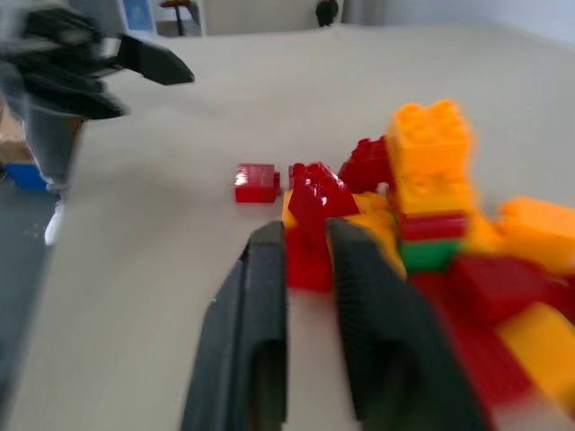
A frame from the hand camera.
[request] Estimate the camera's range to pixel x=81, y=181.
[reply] Pixel x=81, y=181 sits about 0.285 m away.
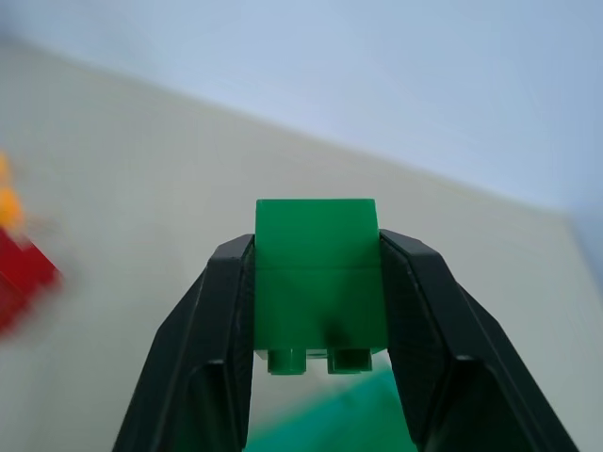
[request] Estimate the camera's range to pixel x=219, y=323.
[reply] Pixel x=219, y=323 sits about 0.063 m away.
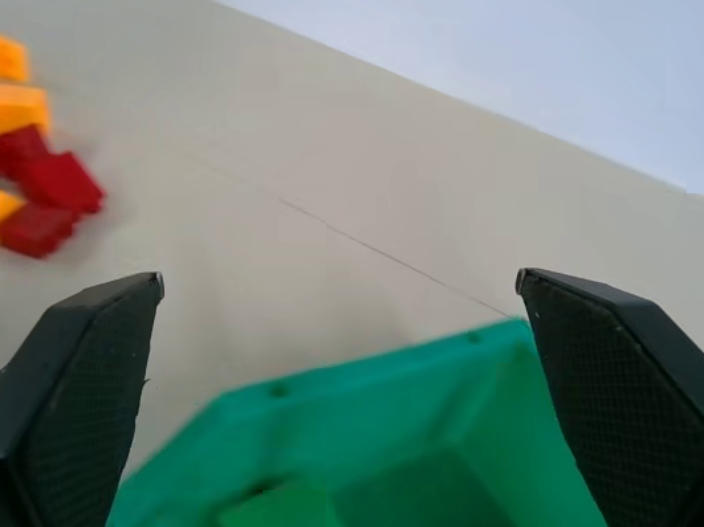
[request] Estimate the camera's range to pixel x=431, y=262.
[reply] Pixel x=431, y=262 sits about 0.356 m away.
